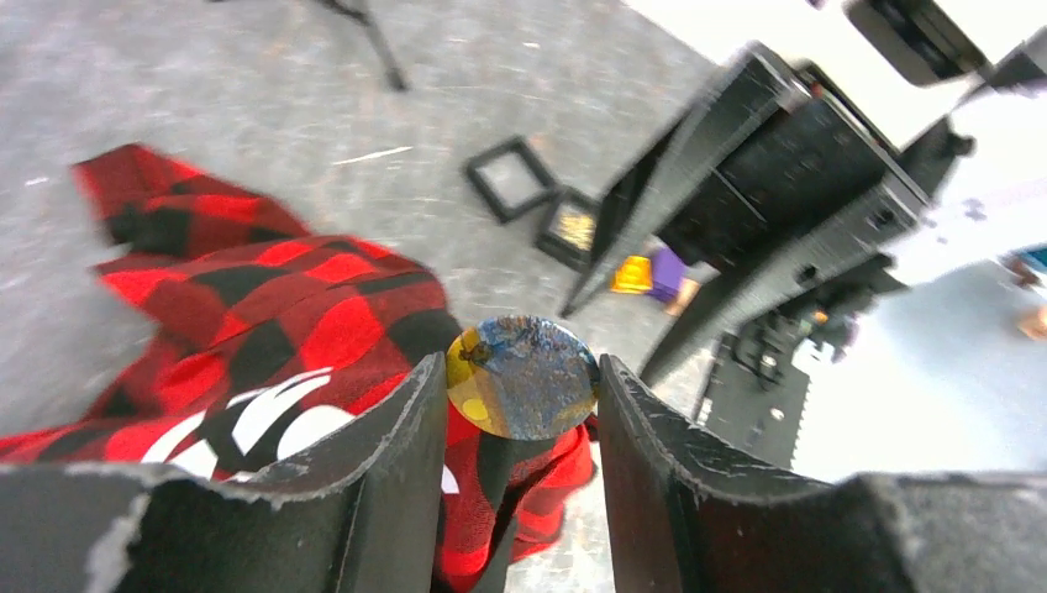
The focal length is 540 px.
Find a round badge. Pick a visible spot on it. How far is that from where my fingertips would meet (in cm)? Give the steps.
Where the fingertips would meet: at (525, 365), depth ~ 14.9 cm
Round badge: at (521, 363), depth ~ 14.1 cm
Forward = object depth - fingertip depth = 14.1 - 14.9 = -0.8 cm
Right of the fingertips ~ -0.1 cm
Down from the fingertips ~ -0.1 cm
Total distance = sqrt(forward**2 + right**2 + down**2) = sqrt((-0.8)**2 + (-0.1)**2 + (-0.1)**2) = 0.8 cm
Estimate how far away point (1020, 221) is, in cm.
37.3
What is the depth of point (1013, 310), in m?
0.723
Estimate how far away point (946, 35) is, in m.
0.165
